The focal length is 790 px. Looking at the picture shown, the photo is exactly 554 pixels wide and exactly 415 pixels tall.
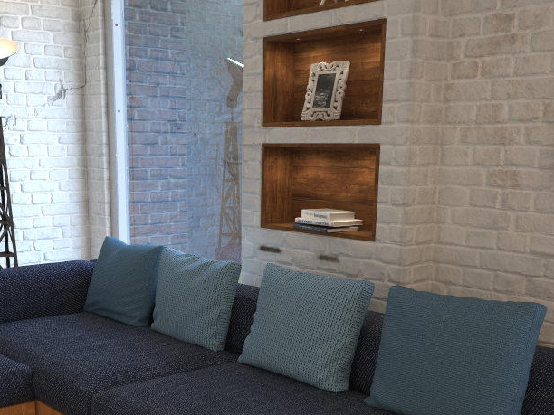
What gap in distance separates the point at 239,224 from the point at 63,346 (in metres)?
1.26

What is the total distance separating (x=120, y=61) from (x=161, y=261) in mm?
1799

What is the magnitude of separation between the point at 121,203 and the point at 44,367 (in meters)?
2.05

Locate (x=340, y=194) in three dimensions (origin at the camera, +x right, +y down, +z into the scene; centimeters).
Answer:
(27, -5, 349)

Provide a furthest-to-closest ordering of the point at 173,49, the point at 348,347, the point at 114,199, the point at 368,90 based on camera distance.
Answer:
the point at 114,199 → the point at 173,49 → the point at 368,90 → the point at 348,347

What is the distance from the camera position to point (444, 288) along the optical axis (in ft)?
10.2

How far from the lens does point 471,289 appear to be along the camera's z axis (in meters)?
3.00

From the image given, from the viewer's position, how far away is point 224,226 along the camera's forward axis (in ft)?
14.0

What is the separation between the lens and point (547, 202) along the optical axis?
278 centimetres

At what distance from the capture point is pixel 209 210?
4359 mm

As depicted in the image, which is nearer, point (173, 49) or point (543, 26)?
point (543, 26)

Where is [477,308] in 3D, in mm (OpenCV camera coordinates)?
(589, 300, 2350)

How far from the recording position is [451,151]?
3066mm

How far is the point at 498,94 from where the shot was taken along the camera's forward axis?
2.92 metres

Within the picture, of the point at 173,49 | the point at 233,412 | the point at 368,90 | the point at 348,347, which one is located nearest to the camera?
the point at 233,412

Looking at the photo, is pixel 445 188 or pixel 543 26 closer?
pixel 543 26

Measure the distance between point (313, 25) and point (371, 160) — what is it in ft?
1.91

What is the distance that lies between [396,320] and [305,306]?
1.28 ft

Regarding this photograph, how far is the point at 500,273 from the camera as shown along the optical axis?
2.91 meters

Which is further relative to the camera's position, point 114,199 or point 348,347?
point 114,199

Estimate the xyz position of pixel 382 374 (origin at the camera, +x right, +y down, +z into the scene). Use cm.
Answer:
(34, 54, 252)

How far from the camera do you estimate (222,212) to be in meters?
4.28

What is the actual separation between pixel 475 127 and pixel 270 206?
1.02 meters
